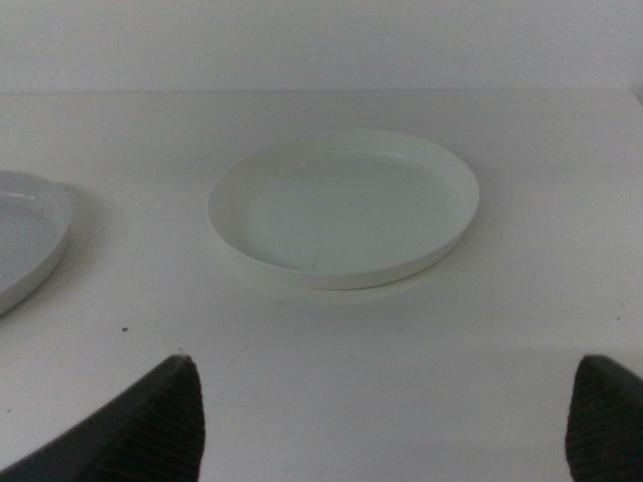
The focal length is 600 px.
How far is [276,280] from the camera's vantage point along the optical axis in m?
0.367

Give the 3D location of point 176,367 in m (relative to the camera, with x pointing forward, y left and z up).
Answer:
(0.109, 0.026, -0.023)

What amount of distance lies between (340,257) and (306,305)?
0.047 meters

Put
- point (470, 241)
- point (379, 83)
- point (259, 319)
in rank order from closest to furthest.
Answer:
point (259, 319)
point (470, 241)
point (379, 83)

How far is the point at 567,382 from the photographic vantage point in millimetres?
292

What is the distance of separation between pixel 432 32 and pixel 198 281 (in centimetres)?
35.1

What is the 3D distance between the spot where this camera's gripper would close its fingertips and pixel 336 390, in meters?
0.184

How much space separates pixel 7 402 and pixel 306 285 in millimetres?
163

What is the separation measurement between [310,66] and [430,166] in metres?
0.212

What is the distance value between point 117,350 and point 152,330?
0.82 inches

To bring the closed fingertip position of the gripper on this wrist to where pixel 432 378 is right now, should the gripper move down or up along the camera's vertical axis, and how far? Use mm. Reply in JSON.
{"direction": "down", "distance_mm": 36}

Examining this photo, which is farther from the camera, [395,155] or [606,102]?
[606,102]

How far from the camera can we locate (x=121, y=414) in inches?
3.65

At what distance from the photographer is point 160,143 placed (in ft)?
1.767

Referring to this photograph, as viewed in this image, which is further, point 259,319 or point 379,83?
point 379,83

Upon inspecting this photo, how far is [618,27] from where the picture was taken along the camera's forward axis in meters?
0.556

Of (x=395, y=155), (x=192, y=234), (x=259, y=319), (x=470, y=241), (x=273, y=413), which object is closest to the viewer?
(x=273, y=413)

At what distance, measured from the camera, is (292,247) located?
0.394 meters

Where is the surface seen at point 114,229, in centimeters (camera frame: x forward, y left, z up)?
(42.8, 14.4, 0.8)

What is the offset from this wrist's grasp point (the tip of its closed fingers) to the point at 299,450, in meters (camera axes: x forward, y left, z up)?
(0.152, 0.022, -0.061)

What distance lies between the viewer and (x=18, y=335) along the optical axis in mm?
344

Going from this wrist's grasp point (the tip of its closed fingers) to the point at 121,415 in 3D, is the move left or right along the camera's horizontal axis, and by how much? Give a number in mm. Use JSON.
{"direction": "left", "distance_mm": 42}

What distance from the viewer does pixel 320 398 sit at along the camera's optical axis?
29.4 centimetres

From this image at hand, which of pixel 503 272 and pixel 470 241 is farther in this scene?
pixel 470 241

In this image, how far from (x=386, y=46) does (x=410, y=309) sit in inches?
13.26

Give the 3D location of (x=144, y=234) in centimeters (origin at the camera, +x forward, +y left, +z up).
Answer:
(42.0, 12.1, 0.4)

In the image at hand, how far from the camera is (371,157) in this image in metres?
0.486
